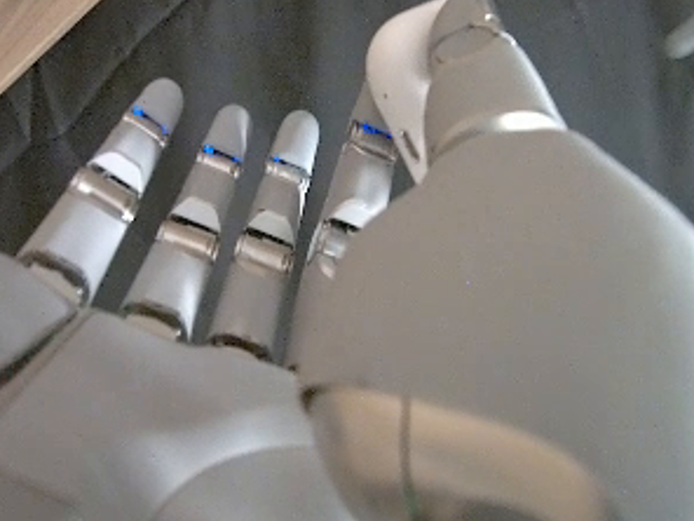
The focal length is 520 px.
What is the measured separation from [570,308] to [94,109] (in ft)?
1.632

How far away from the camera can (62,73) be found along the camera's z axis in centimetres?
45.0

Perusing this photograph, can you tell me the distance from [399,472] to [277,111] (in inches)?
18.55

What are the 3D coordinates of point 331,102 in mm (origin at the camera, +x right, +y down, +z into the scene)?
(-18, -144, 507)

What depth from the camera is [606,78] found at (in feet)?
1.888

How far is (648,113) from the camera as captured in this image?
0.591 m

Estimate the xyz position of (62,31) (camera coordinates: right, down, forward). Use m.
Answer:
(-0.260, -0.192, 0.435)

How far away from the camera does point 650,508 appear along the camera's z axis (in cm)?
5.1

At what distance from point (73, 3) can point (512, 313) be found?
0.489 meters

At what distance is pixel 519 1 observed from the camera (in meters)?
0.544

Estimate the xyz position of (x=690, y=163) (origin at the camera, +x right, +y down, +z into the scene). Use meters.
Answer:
(0.362, -0.099, 0.609)

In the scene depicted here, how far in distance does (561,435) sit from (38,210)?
52.0cm

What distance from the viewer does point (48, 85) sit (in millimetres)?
449

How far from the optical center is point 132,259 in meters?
0.482

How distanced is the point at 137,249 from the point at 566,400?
48.3 centimetres

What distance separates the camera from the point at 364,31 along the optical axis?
1.665 feet

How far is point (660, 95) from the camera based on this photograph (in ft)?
1.943
